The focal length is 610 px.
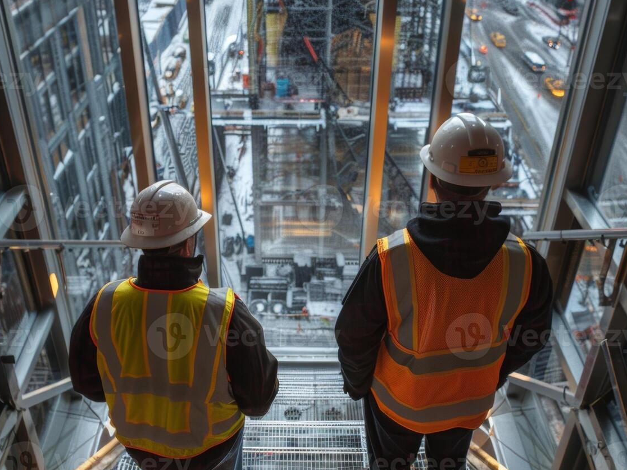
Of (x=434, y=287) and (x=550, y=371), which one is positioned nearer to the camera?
(x=434, y=287)

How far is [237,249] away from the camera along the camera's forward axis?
4.68 metres

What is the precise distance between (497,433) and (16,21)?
13.0 ft

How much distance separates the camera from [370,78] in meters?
4.03

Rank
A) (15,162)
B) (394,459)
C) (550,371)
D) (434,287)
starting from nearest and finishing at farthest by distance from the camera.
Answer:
(434,287) → (394,459) → (15,162) → (550,371)

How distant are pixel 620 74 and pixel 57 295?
3537 mm

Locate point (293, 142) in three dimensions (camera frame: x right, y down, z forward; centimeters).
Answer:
(-14, -66, 430)

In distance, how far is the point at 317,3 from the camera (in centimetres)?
381

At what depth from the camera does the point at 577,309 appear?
3788 millimetres

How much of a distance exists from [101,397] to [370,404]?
1070 mm

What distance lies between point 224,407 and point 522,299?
1118mm

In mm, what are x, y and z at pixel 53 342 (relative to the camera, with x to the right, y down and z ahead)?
(-1720, 710, 3952)

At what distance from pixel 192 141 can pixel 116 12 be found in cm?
99

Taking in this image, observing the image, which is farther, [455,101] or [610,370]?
[455,101]

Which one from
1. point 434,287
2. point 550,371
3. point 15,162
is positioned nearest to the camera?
point 434,287

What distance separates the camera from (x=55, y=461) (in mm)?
3857

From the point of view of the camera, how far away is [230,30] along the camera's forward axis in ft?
12.6

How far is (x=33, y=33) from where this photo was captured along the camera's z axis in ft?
11.3

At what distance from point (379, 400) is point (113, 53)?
2763 millimetres

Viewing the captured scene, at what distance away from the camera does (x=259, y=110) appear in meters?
4.14

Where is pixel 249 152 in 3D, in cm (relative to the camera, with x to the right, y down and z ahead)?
(-46, -59, 431)

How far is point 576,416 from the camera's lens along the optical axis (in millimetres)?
3034

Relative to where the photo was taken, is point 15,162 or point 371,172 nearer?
point 15,162
